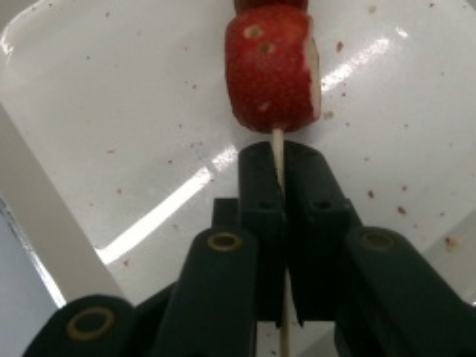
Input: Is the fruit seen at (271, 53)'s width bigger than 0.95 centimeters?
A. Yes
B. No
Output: A
